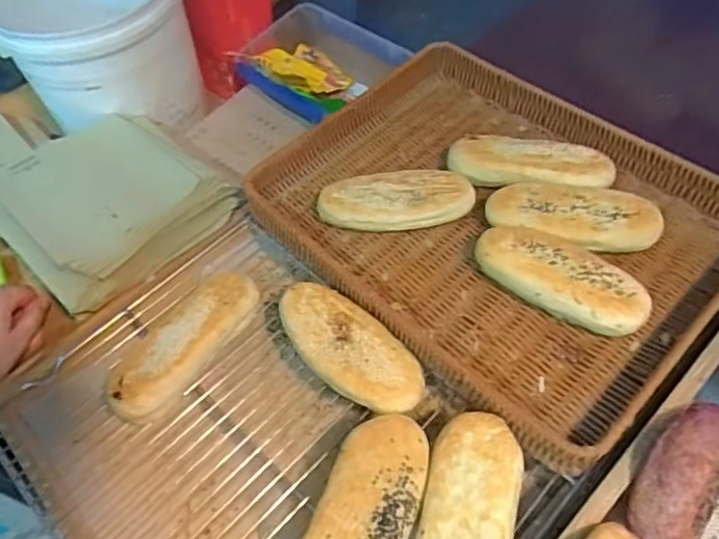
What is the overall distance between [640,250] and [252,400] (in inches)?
14.89

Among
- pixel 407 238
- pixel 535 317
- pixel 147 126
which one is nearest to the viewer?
pixel 535 317

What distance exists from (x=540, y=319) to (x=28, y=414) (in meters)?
0.465

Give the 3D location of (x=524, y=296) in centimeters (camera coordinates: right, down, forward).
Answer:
(14.1, 2.3, 50.1)

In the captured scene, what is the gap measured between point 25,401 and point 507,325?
0.436 meters

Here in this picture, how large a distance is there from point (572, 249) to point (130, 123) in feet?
1.679

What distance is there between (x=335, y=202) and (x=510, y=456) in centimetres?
27.7

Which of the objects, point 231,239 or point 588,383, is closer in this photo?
point 588,383

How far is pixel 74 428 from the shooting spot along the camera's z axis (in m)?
0.543

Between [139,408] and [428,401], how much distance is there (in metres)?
0.245

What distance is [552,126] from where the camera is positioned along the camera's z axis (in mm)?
630

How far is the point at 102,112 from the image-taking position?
68.5 cm

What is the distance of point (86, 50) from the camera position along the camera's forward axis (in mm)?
606

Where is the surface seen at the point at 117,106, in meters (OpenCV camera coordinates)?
(-0.278, -0.188, 0.677)

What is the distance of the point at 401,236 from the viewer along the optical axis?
0.572 m

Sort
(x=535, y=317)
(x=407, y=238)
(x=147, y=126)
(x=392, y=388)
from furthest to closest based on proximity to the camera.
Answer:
(x=147, y=126) → (x=407, y=238) → (x=535, y=317) → (x=392, y=388)

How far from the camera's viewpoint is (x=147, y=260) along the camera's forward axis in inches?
22.76

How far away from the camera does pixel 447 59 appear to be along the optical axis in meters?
0.669

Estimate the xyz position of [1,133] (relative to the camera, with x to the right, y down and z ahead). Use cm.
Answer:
(-45.8, -17.4, 75.3)

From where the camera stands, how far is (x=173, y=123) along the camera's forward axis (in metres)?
0.746

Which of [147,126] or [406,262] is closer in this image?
[406,262]

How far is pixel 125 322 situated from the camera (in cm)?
55.5

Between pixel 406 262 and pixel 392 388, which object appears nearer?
pixel 392 388
